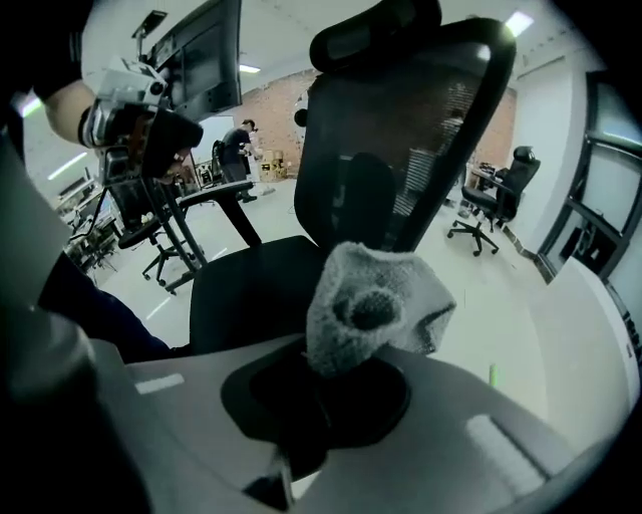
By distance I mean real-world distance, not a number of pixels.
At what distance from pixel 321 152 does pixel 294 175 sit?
376.0 centimetres

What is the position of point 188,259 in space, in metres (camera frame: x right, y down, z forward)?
(-0.969, 0.010, 0.879)

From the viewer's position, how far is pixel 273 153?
3036 mm

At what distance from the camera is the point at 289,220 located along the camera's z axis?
1787 millimetres

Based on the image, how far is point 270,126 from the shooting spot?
9.474 ft

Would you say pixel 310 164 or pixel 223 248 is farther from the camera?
pixel 223 248

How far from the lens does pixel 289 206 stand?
2.145 m

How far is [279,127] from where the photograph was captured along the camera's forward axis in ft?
9.340

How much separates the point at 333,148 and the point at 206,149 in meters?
3.556

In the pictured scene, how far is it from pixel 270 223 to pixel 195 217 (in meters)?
1.682

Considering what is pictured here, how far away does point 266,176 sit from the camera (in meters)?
3.381

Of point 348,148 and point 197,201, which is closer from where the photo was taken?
point 348,148

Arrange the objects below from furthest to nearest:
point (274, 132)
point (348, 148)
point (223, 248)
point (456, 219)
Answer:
1. point (274, 132)
2. point (456, 219)
3. point (223, 248)
4. point (348, 148)

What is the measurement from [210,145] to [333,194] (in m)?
3.654

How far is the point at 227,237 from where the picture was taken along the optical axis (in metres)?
1.551

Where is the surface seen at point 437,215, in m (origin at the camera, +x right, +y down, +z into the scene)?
(1.693, -0.630, 1.868)

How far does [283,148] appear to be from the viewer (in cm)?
315.6

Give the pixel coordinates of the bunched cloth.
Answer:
(371,307)
